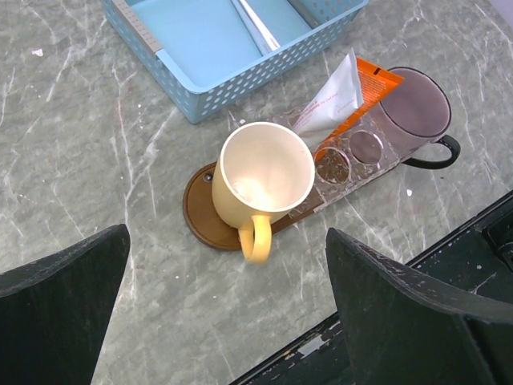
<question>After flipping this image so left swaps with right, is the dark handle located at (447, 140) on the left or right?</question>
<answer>left</answer>
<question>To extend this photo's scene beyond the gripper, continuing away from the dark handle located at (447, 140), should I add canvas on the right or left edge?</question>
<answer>left</answer>
